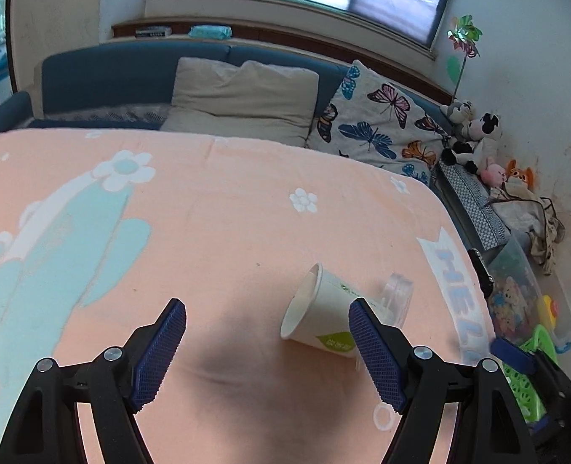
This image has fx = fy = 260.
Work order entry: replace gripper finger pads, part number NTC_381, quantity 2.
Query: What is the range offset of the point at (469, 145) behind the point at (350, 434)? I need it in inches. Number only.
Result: 31.8
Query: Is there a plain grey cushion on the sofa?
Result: Yes, a plain grey cushion is on the sofa.
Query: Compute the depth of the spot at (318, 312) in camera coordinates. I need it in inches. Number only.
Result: 7.1
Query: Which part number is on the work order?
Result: The part number on the work order is NTC_381.
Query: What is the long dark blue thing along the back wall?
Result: A cushioned sofa or bench
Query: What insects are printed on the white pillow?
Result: Butterflies
